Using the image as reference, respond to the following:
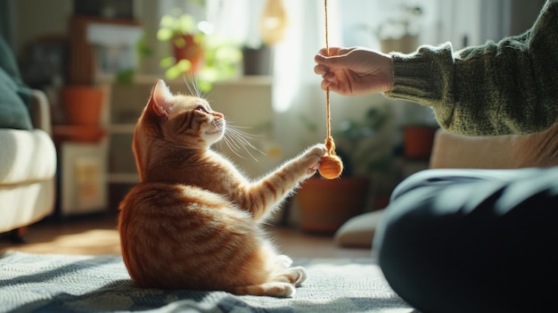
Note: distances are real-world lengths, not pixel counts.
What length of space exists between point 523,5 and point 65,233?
7.98ft

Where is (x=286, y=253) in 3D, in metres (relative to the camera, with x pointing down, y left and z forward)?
(0.39, -0.03, 2.28)

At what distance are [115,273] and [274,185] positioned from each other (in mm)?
511

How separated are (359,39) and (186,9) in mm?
1071

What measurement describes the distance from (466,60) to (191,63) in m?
2.03

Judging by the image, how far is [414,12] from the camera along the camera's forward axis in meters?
2.85

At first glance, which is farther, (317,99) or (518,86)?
(317,99)

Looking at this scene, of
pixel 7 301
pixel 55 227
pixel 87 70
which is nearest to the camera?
pixel 7 301

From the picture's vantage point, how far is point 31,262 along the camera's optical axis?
1630 mm

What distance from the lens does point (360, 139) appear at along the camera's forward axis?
293 cm

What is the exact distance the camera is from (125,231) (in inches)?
47.6

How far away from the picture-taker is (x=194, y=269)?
45.0 inches

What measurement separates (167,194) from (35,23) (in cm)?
293

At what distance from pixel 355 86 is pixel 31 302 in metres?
0.83

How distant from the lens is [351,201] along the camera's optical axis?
2842 mm

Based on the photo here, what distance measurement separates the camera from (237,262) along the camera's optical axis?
3.85 feet

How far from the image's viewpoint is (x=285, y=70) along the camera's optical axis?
3.06 metres

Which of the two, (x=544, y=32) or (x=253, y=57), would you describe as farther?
(x=253, y=57)

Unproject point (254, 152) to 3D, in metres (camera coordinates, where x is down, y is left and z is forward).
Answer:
(-0.02, 0.14, 3.19)

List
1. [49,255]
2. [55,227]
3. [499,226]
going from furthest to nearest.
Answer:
[55,227] → [49,255] → [499,226]

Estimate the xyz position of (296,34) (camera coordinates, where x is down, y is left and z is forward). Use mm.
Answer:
(-660, -94, 3072)

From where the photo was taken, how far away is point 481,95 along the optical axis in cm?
124

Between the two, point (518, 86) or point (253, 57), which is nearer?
point (518, 86)
